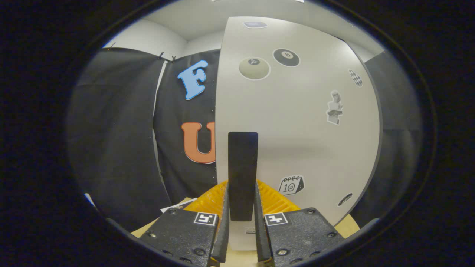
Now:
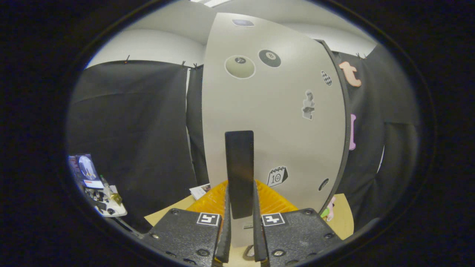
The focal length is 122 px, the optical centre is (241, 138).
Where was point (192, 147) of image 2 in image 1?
[159, 154]
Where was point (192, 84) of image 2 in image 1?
[166, 79]
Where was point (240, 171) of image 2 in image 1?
moved
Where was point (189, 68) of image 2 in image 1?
[166, 61]
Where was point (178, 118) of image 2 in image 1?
[144, 118]
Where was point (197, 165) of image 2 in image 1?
[165, 175]
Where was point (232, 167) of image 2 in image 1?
moved
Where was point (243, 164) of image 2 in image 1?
moved
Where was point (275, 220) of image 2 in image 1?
on the gripper
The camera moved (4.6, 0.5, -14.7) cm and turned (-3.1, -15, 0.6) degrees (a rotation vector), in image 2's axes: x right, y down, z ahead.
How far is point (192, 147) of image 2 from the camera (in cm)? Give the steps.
In image 1: (159, 154)
Lens distortion: too large to triangulate
Depth ≈ 117.6 cm
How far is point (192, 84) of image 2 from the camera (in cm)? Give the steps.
In image 1: (166, 79)
Lens distortion: too large to triangulate
Depth ≈ 109.4 cm
